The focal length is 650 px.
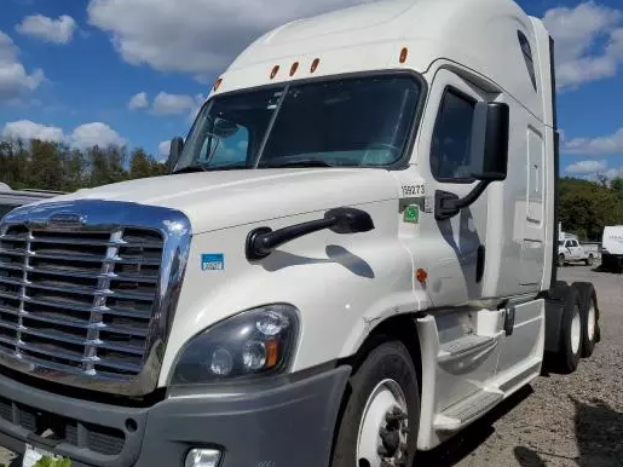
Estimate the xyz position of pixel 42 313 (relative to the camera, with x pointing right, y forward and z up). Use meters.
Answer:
(-1.37, 3.25, -0.41)

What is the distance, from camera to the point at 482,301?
4988mm

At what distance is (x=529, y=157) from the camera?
20.0ft

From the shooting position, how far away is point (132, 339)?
2904mm

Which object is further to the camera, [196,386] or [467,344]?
[467,344]

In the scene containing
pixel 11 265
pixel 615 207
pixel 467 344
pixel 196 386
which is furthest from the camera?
pixel 615 207

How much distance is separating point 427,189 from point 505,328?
1809mm

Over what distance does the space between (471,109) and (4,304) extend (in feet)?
11.3

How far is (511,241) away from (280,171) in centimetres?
239

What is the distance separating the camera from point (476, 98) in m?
4.96

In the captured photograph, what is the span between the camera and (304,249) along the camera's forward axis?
327 centimetres

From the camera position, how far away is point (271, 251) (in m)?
3.12

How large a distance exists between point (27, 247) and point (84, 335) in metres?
0.68

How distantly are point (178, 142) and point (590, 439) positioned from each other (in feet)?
14.1

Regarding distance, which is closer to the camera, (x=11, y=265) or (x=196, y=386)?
(x=196, y=386)

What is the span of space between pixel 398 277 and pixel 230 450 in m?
1.41

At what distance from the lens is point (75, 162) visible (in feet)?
221

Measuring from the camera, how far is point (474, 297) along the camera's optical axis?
4.79 meters

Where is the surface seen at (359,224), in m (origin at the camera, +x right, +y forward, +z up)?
(0.24, 3.26, 0.05)

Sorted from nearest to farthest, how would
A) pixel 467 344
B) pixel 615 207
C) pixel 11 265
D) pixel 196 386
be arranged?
pixel 196 386 → pixel 11 265 → pixel 467 344 → pixel 615 207

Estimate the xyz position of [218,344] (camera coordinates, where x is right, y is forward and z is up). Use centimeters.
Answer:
(-41, 280, -48)

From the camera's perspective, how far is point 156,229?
2.92 metres
